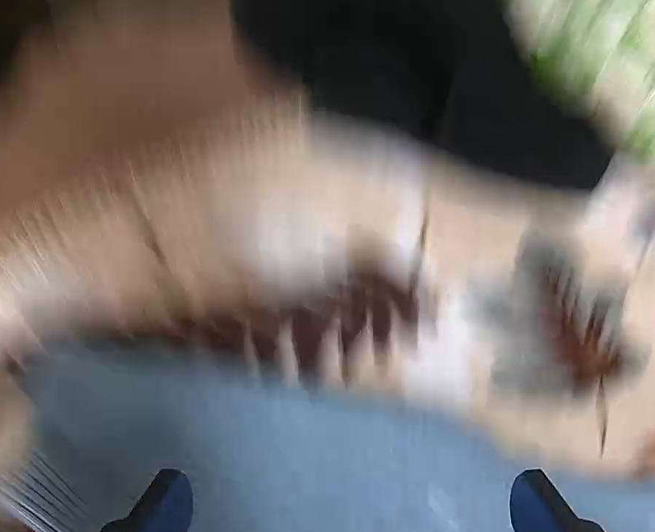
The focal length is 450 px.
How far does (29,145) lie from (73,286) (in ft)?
0.327

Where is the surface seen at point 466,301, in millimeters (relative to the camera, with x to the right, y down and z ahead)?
(85, 20, 266)

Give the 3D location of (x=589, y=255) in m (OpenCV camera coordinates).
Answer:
(0.199, -0.016, 0.306)

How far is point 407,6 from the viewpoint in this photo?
26.8cm

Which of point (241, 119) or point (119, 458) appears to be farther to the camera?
point (241, 119)

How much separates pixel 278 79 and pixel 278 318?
16.1 centimetres

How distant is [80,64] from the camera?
9.78 inches

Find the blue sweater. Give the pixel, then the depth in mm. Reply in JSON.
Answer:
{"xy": [349, 509], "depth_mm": 196}

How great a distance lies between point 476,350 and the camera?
0.257m

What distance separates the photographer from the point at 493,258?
28.3 cm

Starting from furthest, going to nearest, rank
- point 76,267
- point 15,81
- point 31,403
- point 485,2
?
point 485,2, point 15,81, point 76,267, point 31,403

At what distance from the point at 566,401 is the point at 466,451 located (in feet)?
0.313

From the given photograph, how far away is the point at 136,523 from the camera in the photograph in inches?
3.03

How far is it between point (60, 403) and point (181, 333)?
0.226ft

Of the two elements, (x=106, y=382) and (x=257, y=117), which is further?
(x=257, y=117)

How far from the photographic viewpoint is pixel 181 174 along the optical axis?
238 mm

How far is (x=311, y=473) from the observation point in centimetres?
19.7

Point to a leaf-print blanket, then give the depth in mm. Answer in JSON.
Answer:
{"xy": [496, 259], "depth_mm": 284}

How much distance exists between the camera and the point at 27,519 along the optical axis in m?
0.147
